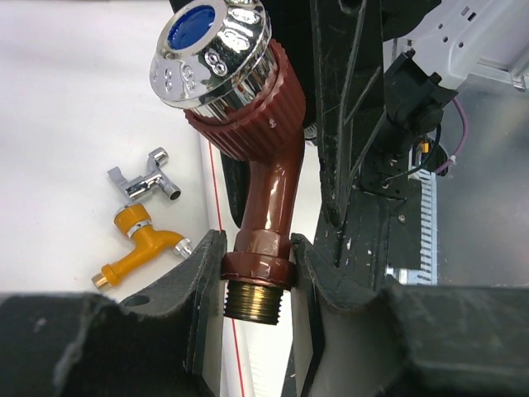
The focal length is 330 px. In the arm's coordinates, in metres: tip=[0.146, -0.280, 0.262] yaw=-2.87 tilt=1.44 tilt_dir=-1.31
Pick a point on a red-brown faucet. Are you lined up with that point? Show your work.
Red-brown faucet: at (232, 78)
Spot straight below the gripper: (257, 240)
Offset right in the image: about -0.013 m
Offset up in the image: about 0.022 m
Image right, in the arm's axes = (cos(yaw), sin(yaw)) = (cos(-2.87), sin(-2.87)) = (-0.963, -0.268)
Image up, in the arm's axes = (-sin(yaw), cos(yaw)) = (0.268, -0.963)
Move = offset right * image right + offset up * image up = -0.013 * (-0.963, -0.268) + 0.022 * (0.268, -0.963) = (0.018, -0.018) m
New position = tip + move = (0.146, -0.280) + (0.018, -0.018) = (0.164, -0.298) m
Distance to move = sqrt(0.018^2 + (-0.018)^2) = 0.025 m
Lined up (within 0.02 m)? 0.025 >= 0.02, so no
